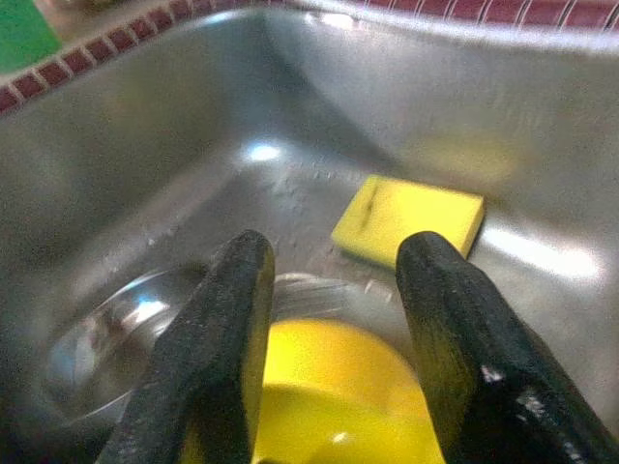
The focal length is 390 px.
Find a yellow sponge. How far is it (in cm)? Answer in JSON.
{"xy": [388, 210], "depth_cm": 29.1}
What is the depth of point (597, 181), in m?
0.193
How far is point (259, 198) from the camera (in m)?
0.370
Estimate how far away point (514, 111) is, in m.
0.202
